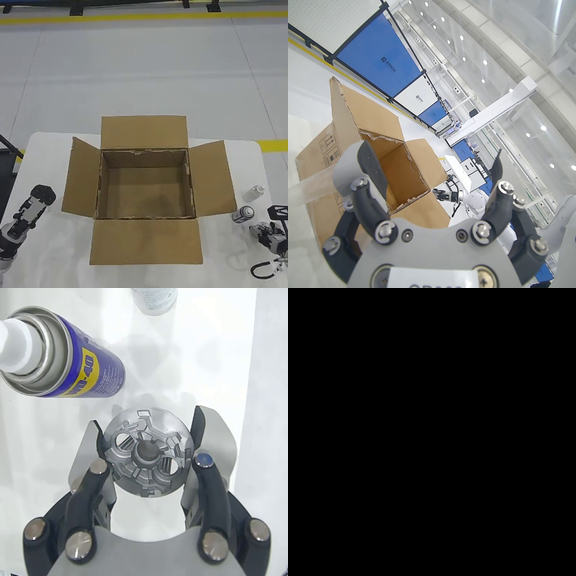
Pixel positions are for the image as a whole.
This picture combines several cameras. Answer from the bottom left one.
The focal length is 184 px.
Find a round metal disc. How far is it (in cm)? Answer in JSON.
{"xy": [147, 457], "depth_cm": 10.3}
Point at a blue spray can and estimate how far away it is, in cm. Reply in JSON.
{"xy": [70, 364], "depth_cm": 9.1}
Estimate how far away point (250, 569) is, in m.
0.061
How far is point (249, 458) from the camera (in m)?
0.706
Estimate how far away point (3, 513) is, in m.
0.221
